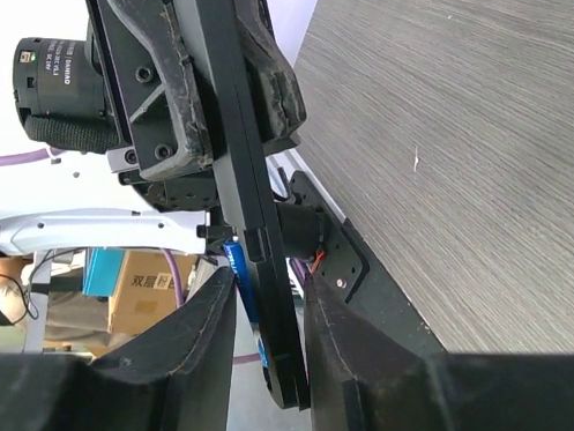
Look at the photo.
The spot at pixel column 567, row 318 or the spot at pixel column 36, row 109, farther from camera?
spot at pixel column 567, row 318

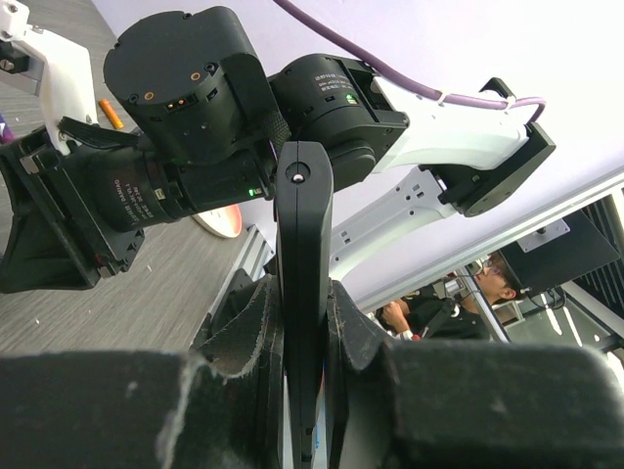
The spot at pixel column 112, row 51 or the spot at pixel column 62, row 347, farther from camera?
spot at pixel column 62, row 347

